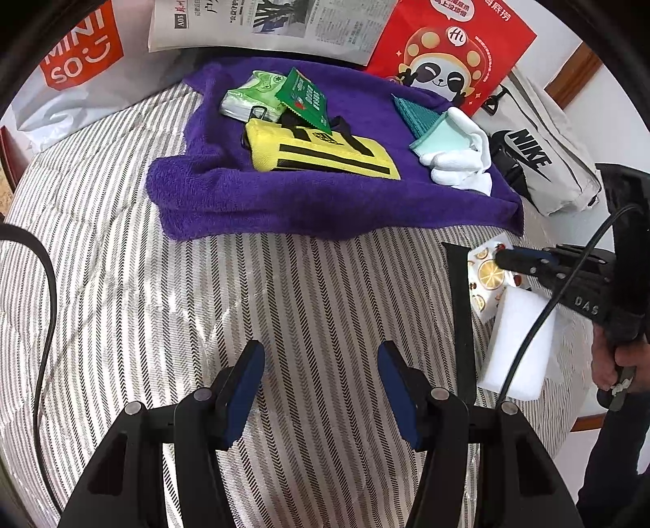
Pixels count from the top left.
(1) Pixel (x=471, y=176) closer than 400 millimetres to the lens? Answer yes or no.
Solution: Yes
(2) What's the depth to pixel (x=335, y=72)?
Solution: About 221 millimetres
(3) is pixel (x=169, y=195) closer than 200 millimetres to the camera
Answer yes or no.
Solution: Yes
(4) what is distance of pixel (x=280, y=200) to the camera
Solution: About 130 millimetres
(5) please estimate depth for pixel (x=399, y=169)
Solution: About 212 millimetres
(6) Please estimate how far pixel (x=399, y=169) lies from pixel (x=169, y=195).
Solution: About 196 millimetres
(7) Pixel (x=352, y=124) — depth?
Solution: About 221 millimetres
